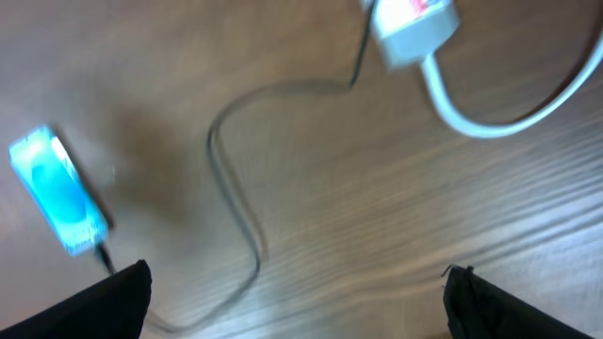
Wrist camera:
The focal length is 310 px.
Query: Under 64 cm from my fingertips to the phone at pixel (40, 160)?
Result: yes
